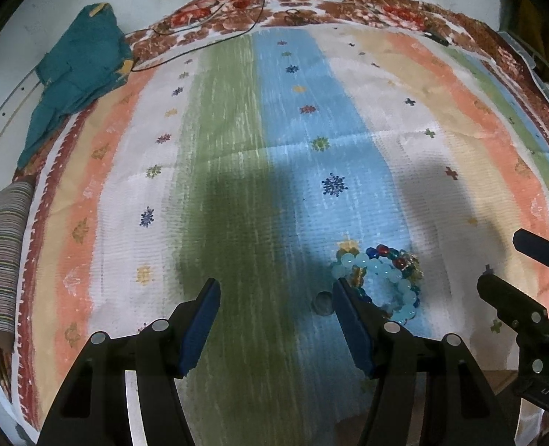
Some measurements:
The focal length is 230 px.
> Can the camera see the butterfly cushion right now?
No.
> Which one's further back, point (291, 371) or the striped cloth at (234, 149)? Don't guess: give "skip" if it isn't shown.
The striped cloth at (234, 149).
> How far from the camera would you say point (331, 299) is? Roughly is fine.
16 cm.
